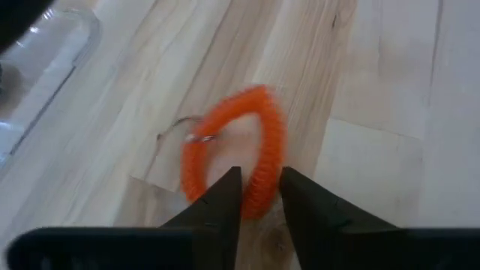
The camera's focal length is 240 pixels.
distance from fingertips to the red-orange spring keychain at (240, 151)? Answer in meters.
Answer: About 0.020 meters.
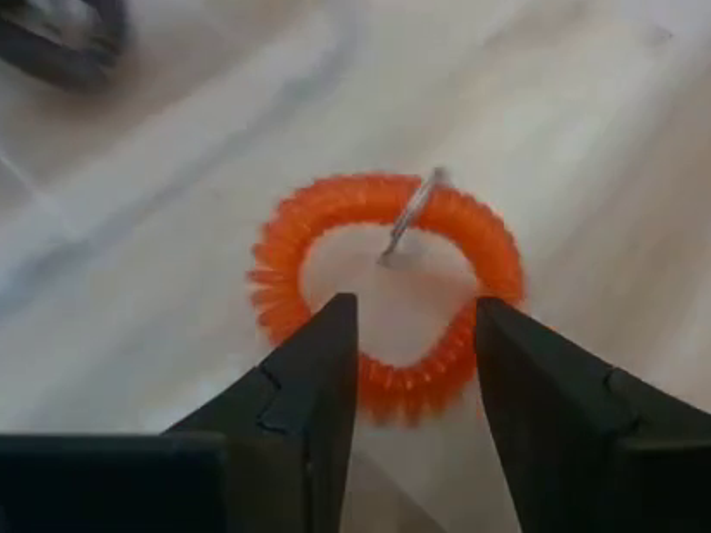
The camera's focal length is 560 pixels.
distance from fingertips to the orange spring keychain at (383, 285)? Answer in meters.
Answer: About 0.012 meters.
